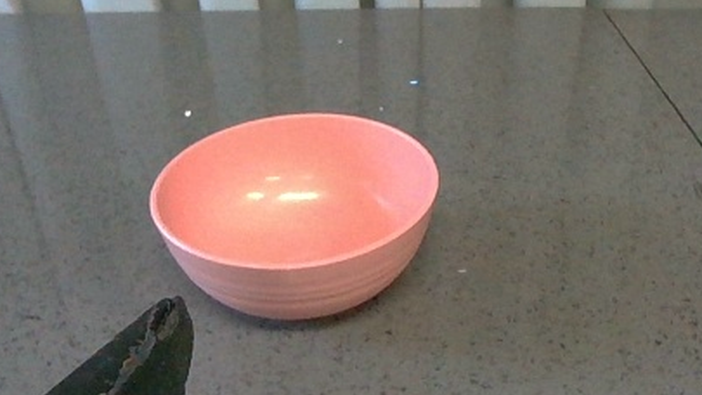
Is the bowl @ x=293, y=217 positioned to the left or right of the gripper in this frame?
left
